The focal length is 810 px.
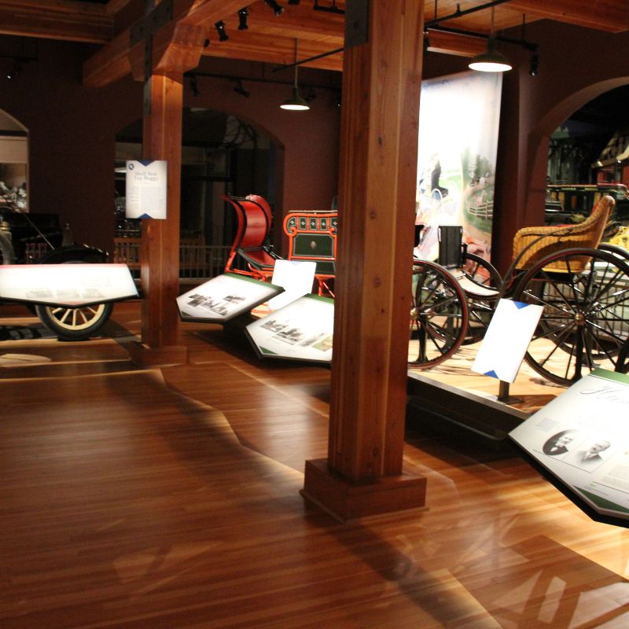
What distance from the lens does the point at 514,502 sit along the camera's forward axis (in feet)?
12.7

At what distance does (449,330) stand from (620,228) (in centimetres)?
373

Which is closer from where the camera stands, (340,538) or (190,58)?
(340,538)

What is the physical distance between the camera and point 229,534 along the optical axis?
337 cm

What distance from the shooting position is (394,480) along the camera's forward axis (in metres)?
3.66

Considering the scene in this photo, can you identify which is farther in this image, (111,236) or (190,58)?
(111,236)

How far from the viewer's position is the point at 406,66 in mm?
3471

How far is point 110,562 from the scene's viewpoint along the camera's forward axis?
306cm

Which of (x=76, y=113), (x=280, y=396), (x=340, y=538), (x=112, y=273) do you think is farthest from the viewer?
(x=76, y=113)

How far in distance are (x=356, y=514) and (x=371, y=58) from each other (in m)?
1.96

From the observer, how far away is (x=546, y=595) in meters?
2.90

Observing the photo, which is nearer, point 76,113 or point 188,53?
point 188,53

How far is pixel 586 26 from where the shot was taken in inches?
308

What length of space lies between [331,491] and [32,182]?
8.75m

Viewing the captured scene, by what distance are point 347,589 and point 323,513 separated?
75 cm

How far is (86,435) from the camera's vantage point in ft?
15.5

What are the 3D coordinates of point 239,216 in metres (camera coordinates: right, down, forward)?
(-0.85, -1.11, 9.12)

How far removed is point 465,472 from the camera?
14.1 feet

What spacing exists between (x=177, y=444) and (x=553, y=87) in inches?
252

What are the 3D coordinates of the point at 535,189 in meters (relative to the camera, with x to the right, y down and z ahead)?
(2.56, -1.45, 9.38)

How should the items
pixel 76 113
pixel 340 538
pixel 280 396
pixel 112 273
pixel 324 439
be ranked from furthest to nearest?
pixel 76 113, pixel 112 273, pixel 280 396, pixel 324 439, pixel 340 538

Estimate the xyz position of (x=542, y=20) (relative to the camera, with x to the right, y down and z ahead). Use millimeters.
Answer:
(2524, -3254, 8914)

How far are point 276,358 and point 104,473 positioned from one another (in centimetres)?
202
